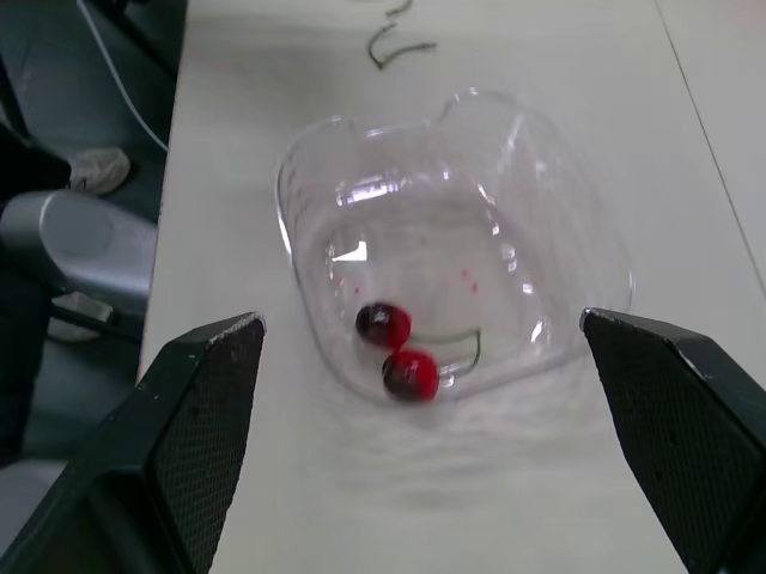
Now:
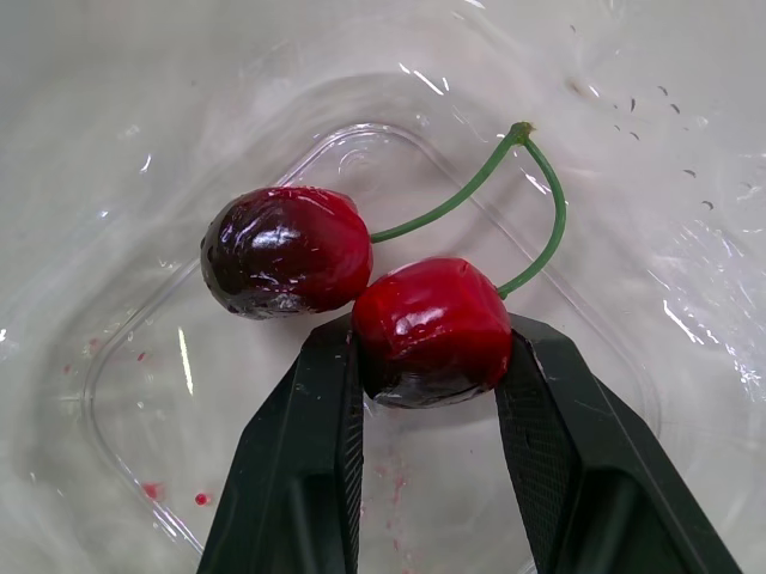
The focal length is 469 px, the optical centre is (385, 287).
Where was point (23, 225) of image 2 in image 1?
[308, 227]
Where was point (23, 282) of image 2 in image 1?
[302, 245]
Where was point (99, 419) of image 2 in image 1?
[319, 297]
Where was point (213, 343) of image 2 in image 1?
[366, 281]
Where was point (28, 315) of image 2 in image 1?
[301, 256]
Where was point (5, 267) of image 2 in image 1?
[297, 239]
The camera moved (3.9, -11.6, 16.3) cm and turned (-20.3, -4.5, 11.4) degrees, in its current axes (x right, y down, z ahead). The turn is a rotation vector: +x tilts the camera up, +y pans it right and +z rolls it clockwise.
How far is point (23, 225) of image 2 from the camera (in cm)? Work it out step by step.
Match in image 1: (308, 227)
Lens distortion: small
Without the rotation = (308, 227) rotated by (20.3, 4.5, -11.4) degrees = (310, 60)
Shift in x = 310 - 23 = 287 px
Pixels from centre = 310 - 385 = -75 px
Depth = (focal length · move right - pixels from centre · move ahead) / shift = (469 · 3.9 - (-75) · 16.3) / 287 = (1829.1 - (-1222.5)) / 287 = 3051.6 / 287 = 10.6 cm
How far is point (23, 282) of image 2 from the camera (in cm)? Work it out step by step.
Match in image 1: (302, 245)
Lens distortion: small
Without the rotation = (302, 245) rotated by (20.3, 4.5, -11.4) degrees = (309, 83)
Shift in x = 309 - 23 = 286 px
Pixels from centre = 309 - 385 = -76 px
Depth = (focal length · move right - pixels from centre · move ahead) / shift = (469 · 3.9 - (-76) · 16.3) / 286 = (1829.1 - (-1238.8)) / 286 = 3067.9 / 286 = 10.7 cm
